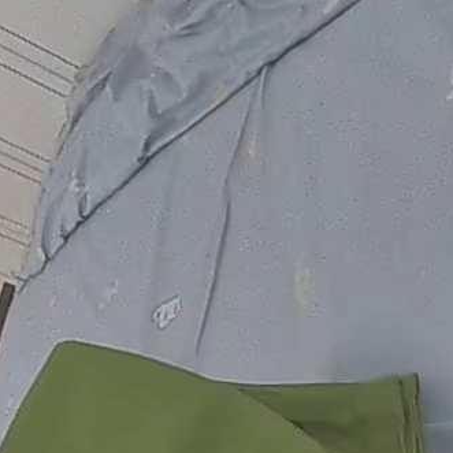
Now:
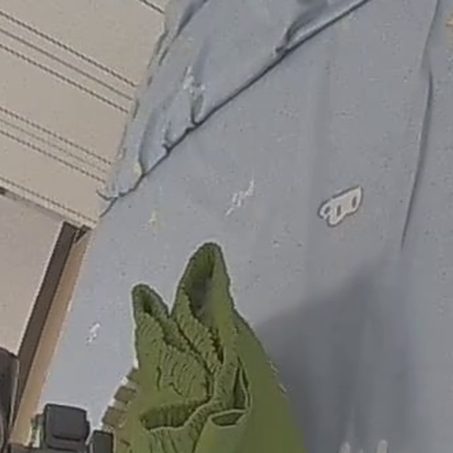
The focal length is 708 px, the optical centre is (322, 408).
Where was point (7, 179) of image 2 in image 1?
out of view
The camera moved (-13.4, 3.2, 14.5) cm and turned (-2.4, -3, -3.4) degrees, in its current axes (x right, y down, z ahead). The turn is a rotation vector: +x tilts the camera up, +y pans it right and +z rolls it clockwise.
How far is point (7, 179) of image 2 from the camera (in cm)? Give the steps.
In image 1: out of view, so can't triangulate
Depth ~ 227.4 cm
